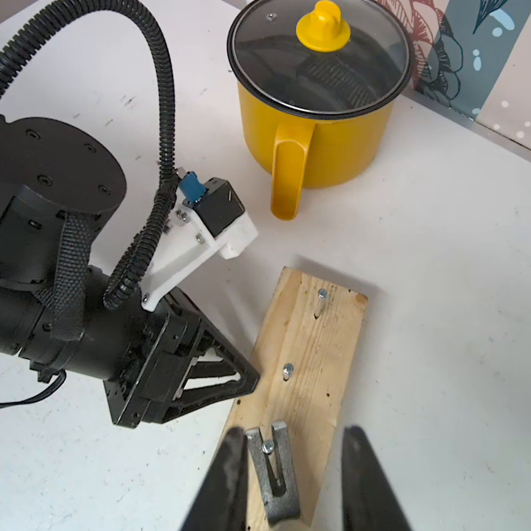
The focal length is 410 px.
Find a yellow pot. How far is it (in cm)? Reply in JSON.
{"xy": [320, 59], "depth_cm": 36.6}
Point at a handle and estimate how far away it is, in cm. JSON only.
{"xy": [296, 129], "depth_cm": 34.5}
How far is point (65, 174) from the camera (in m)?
0.19
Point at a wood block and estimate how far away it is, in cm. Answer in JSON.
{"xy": [308, 341], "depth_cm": 33.7}
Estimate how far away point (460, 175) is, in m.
0.48
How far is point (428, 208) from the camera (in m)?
0.45
